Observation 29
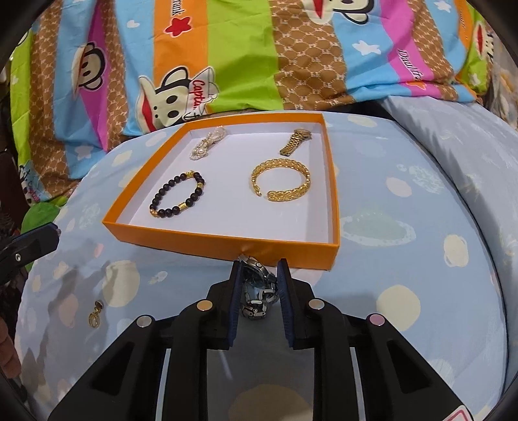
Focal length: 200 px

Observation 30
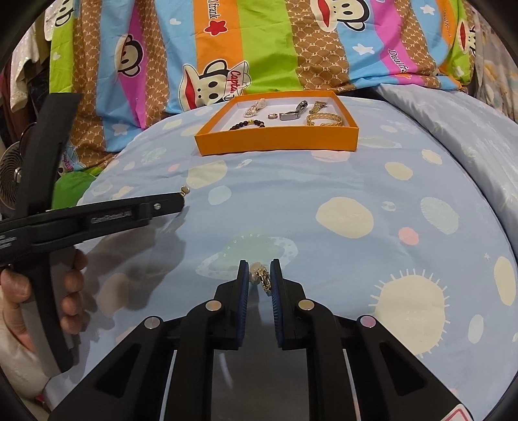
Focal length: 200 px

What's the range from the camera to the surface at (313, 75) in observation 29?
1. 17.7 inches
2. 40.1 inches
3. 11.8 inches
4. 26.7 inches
3
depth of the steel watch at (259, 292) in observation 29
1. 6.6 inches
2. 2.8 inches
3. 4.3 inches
3
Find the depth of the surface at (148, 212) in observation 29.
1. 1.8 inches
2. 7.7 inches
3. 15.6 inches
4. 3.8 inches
2
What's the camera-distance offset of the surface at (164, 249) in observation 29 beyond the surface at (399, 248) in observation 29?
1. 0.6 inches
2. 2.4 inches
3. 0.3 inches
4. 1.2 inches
4
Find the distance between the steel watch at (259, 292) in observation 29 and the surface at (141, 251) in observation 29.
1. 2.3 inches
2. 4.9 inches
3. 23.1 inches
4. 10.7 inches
2
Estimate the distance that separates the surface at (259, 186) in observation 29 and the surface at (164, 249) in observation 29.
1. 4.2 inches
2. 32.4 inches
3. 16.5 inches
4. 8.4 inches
1
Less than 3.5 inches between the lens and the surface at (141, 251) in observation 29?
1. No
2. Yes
1
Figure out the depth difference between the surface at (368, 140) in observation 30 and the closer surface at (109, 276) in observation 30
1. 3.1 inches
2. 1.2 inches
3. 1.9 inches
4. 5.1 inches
1
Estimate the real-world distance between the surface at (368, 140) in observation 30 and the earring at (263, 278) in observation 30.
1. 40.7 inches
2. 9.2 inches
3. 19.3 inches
2
